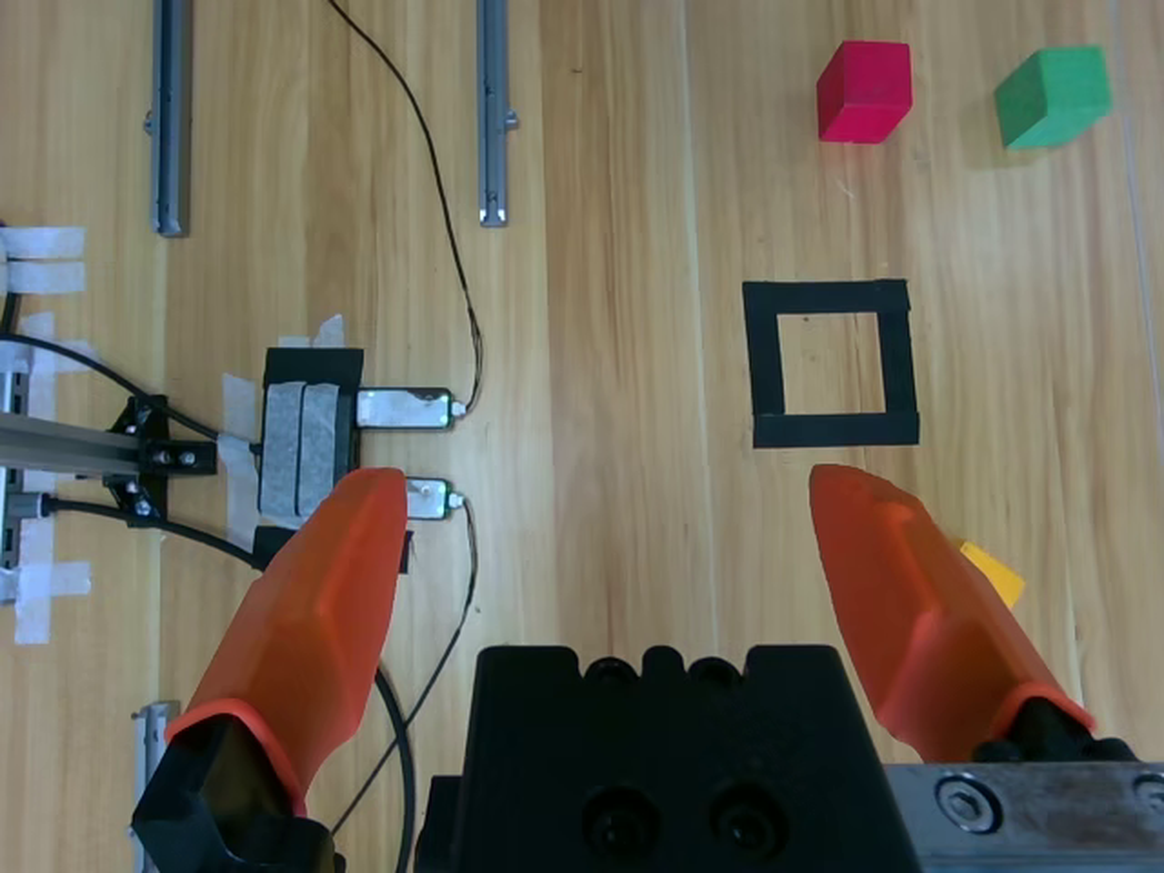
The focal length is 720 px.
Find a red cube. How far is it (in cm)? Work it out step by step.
Position in the image: (866, 80)
Endpoints: (817, 92), (912, 92)
Span in the image = 912 - 817 = 95 px
Real span ~ 5.5 cm
Depth = focal length * real span / span in the image = 720 * 5.5 / 95 = 41.7 cm
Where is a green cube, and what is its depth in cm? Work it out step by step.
Position in the image: (1057, 95)
Endpoints: (1044, 49), (1061, 142)
Span in the image = sqrt((1061 - 1044)**2 + (142 - 49)**2) = 95 px
Real span ~ 5.7 cm
Depth = focal length * real span / span in the image = 720 * 5.7 / 95 = 43.2 cm
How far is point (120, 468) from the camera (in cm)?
36.9
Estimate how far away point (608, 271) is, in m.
0.429
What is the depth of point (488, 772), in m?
0.069
